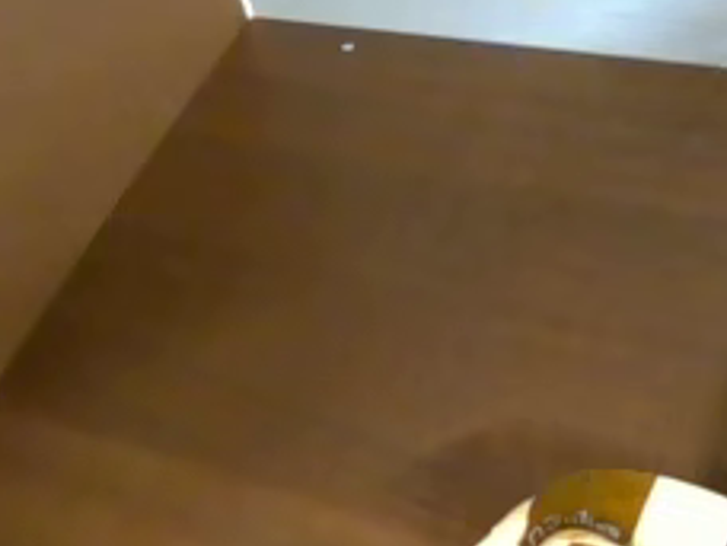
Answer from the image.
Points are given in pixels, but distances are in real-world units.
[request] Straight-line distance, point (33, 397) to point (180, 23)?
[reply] Close to 330 millimetres.
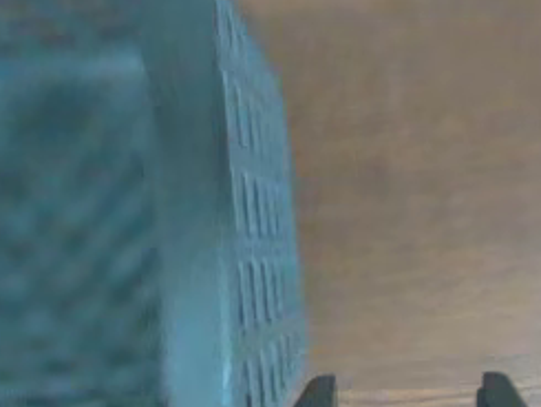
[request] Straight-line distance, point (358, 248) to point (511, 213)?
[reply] Close to 96 millimetres.
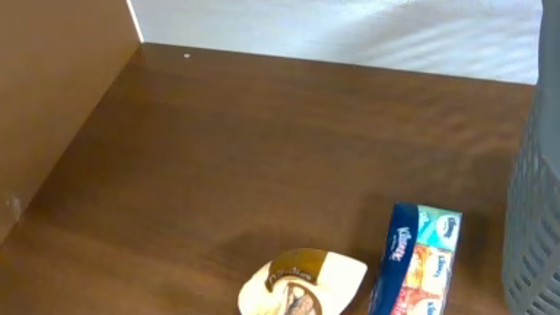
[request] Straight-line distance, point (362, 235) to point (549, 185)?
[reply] Close to 275 millimetres.
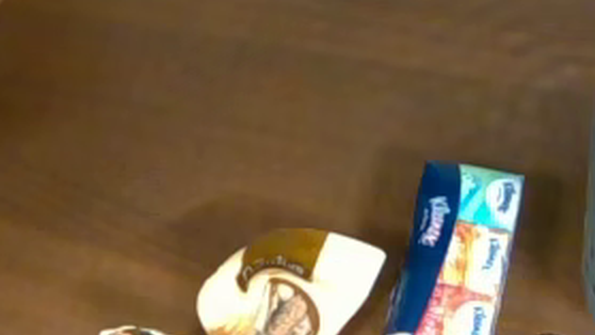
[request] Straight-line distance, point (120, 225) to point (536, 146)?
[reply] Close to 375 millimetres.
